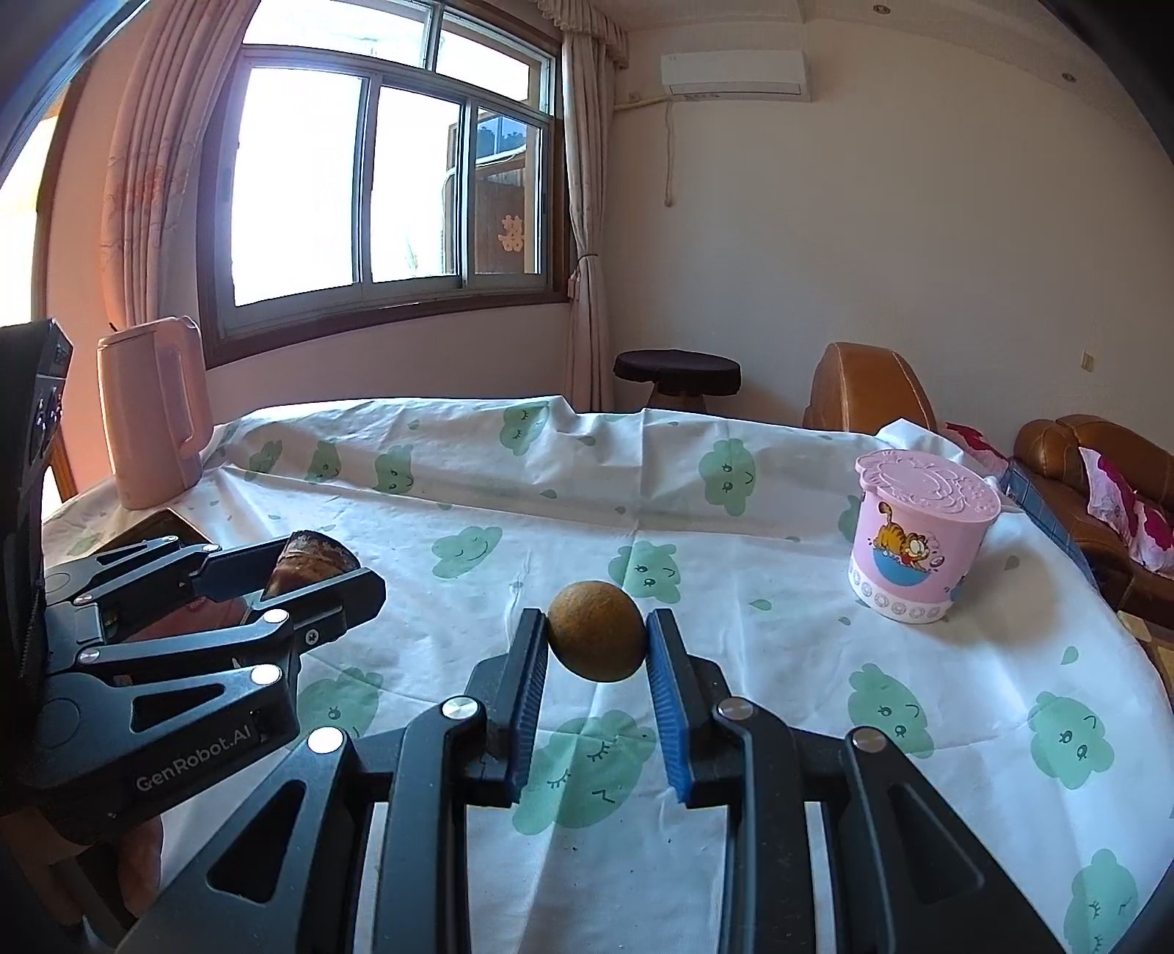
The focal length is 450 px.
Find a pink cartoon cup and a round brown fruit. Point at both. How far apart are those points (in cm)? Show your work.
Pink cartoon cup: pixel (927, 511), depth: about 19.5 cm
Round brown fruit: pixel (596, 627), depth: about 11.1 cm
Gap in the image plane: about 18.3 cm
Depth gap = 19.5 - 11.1 = 8.4 cm
Distance = sqrt(gap in the image plane^2 + depth gap^2) = sqrt(18.3^2 + 8.4^2) = 20.1 cm
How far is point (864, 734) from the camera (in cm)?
6.4
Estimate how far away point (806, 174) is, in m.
1.624
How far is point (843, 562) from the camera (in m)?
0.288
